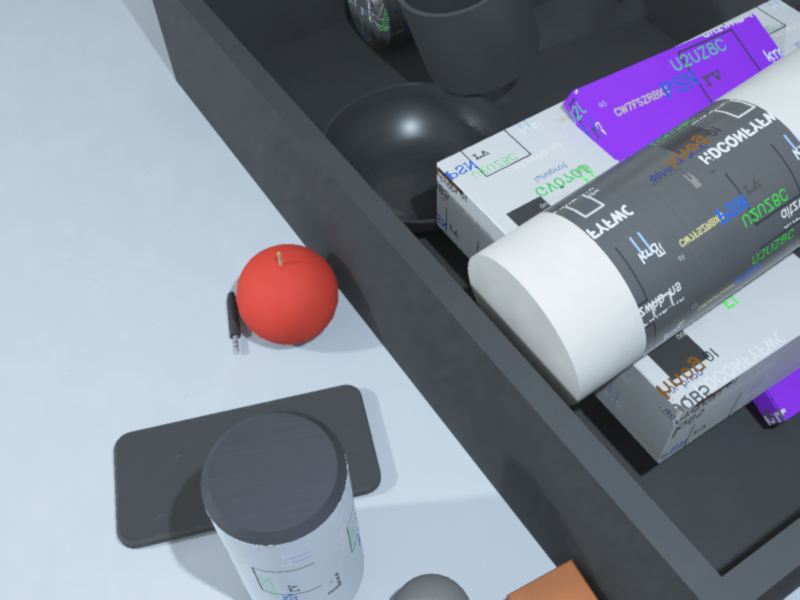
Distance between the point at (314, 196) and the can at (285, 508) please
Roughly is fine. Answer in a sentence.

The can at (285, 508) lies at a distance from the point at (314, 196) of about 24 centimetres.

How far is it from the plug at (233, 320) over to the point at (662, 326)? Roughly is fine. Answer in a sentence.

The point at (662, 326) lies at a distance from the plug at (233, 320) of about 29 centimetres.

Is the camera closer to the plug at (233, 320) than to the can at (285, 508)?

no

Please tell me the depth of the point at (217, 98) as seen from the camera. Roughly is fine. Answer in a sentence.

Along the camera's viewing axis, the point at (217, 98) is 65 centimetres out.

